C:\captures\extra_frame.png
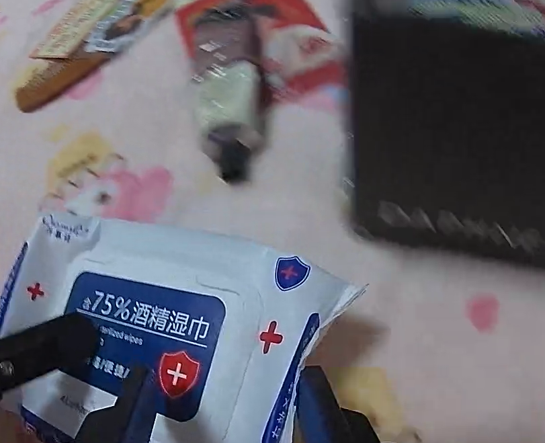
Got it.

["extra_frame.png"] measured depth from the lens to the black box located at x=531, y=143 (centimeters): 10.6
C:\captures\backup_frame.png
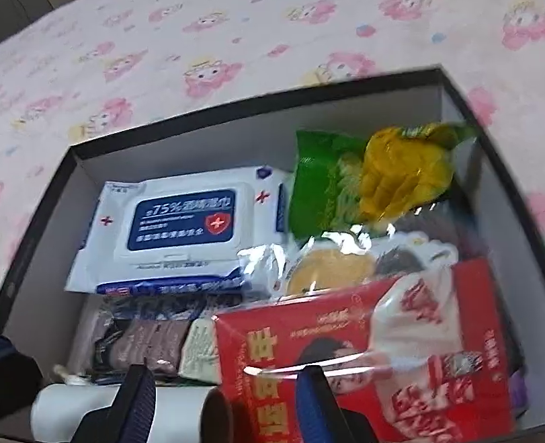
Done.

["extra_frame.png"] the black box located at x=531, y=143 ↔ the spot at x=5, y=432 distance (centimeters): 25.6
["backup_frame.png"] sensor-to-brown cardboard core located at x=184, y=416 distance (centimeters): 15.6
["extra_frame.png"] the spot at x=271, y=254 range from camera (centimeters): 14.1
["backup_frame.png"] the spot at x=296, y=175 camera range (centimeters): 28.5
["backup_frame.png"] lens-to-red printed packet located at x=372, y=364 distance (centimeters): 17.5
